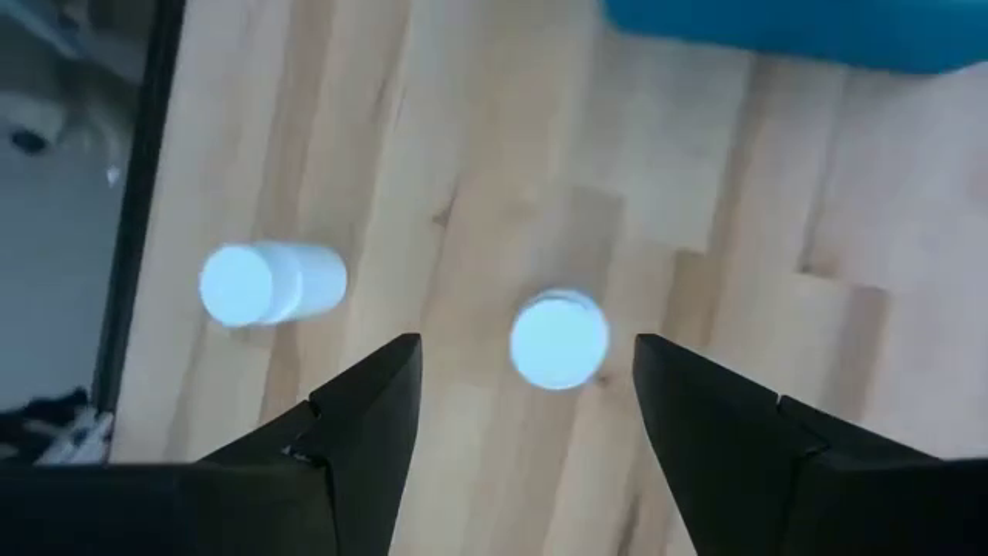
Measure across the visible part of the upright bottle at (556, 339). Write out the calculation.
True span ≈ 3.8 cm
Edge pixels: (510, 339), (609, 339)
Span in the image = 609 − 510 = 99 px
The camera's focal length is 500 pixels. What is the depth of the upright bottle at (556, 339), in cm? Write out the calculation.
Distance from the camera = focal length × true span ÷ span in the image = 500 × 3.8 ÷ 99 = 19.2 cm
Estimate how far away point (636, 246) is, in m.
0.256
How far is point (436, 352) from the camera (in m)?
0.276
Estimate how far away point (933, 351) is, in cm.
23.3
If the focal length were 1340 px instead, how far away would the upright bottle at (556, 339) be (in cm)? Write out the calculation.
Distance from the camera = focal length × true span ÷ span in the image = 1340 × 3.8 ÷ 99 = 51.4 cm
